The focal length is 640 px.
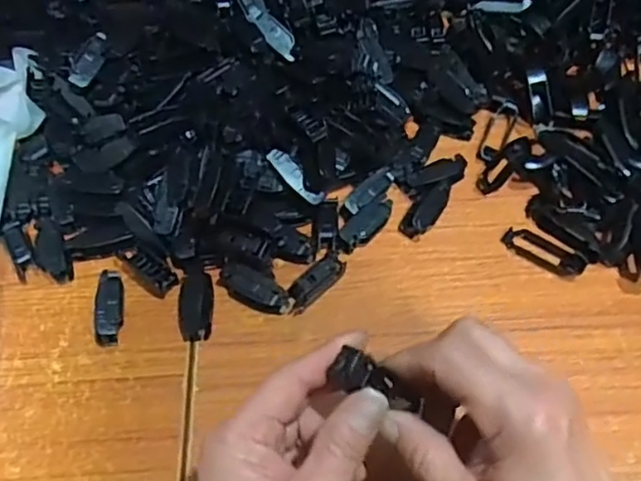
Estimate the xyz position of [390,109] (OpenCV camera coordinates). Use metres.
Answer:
(0.052, -0.097, 0.475)

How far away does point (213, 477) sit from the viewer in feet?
0.911

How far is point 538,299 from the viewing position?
1.417 ft

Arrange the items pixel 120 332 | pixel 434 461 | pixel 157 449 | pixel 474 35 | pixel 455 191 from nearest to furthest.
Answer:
pixel 434 461
pixel 157 449
pixel 120 332
pixel 455 191
pixel 474 35

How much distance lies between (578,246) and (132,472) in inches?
12.77

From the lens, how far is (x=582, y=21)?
0.522 meters

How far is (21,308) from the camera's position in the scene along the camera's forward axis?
0.436 metres

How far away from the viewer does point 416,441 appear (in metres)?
0.297

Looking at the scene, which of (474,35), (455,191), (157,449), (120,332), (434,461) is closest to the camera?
(434,461)

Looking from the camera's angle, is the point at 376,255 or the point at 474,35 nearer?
the point at 376,255

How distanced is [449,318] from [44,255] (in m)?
0.279

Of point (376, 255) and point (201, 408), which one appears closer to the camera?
point (201, 408)

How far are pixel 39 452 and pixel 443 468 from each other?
244 millimetres

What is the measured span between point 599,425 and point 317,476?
199 mm

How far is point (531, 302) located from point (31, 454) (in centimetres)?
33.1

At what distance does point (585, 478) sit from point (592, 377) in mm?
147

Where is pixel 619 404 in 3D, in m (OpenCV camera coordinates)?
(0.181, 0.099, 0.387)

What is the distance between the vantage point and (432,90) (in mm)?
498

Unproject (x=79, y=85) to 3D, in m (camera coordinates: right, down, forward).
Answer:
(-0.169, -0.108, 0.447)

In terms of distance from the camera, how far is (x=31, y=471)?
37.7cm

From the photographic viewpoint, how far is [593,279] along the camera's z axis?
0.438 meters

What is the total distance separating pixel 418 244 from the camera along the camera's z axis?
455mm

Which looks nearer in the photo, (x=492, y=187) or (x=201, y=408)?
(x=201, y=408)
